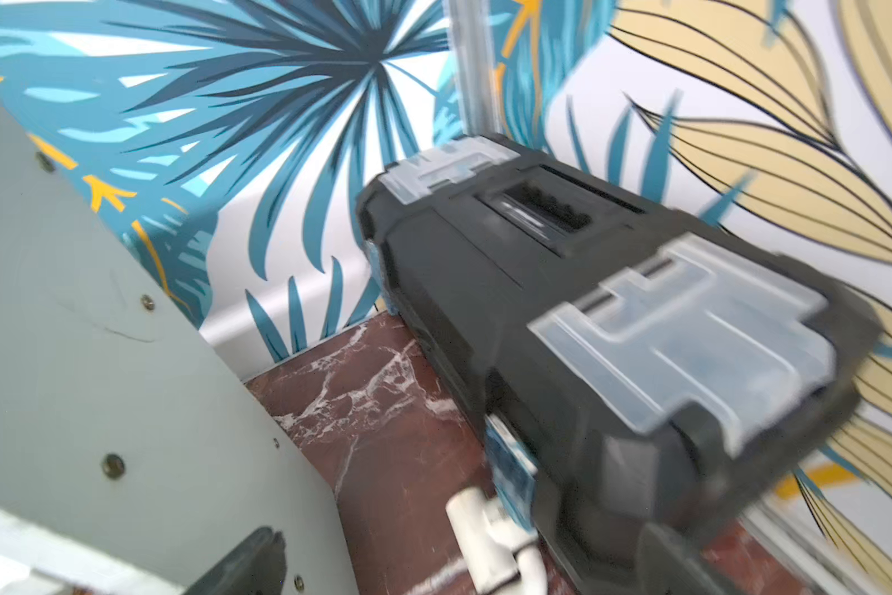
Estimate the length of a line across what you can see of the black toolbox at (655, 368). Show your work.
Physical span ≈ 39.3 cm
Edges: (461, 139), (761, 494)
Apparent span = √((761 - 461)² + (494 - 139)²) = 465 px
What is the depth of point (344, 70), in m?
0.406
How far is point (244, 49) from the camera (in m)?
0.362
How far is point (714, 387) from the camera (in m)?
0.171
